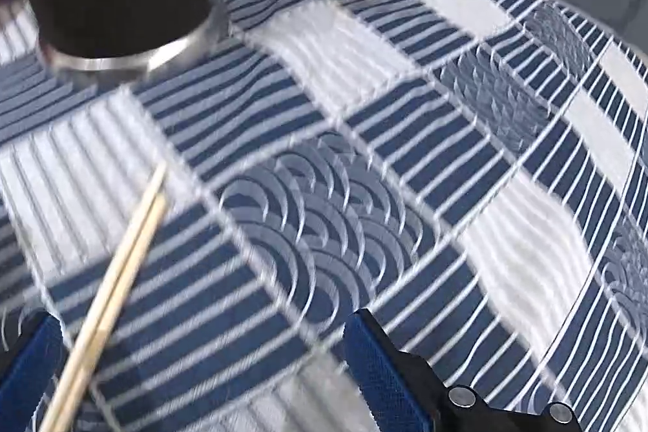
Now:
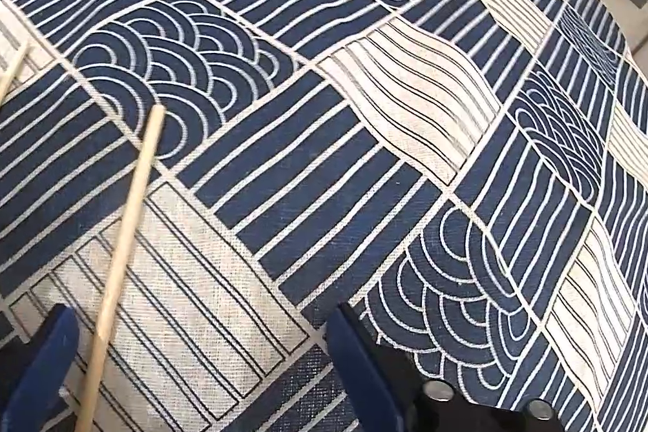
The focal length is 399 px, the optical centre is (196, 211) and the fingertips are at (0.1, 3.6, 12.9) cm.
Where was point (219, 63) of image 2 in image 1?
[368, 228]
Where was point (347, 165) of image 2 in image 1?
[471, 344]
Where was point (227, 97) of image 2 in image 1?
[375, 271]
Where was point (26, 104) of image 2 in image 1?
[165, 244]
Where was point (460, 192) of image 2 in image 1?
[551, 364]
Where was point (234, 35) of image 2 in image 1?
[381, 193]
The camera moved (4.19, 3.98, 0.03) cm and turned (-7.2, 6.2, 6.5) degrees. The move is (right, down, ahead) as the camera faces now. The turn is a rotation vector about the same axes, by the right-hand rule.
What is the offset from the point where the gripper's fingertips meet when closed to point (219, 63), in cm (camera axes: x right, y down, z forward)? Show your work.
Match in image 1: (368, 228)
Lens distortion: too large to triangulate
Estimated depth ≈ 15.3 cm
Right of the camera ≈ 0.9 cm
Down from the camera ≈ -6.0 cm
Offset = (right, down, depth) - fingertips = (0.9, -6.0, 15.3) - (0.1, 3.6, 12.9) = (0.8, -9.6, 2.4) cm
Is that point where the fingertips would close? no
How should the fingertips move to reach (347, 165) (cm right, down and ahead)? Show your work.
Match in image 1: (471, 344)
Lens distortion: too large to triangulate
Estimated depth ≈ 13.6 cm
Right of the camera ≈ 5.5 cm
Down from the camera ≈ -1.6 cm
Offset = (right, down, depth) - fingertips = (5.5, -1.6, 13.6) - (0.1, 3.6, 12.9) = (5.4, -5.2, 0.7) cm
Is that point where the fingertips would close? no
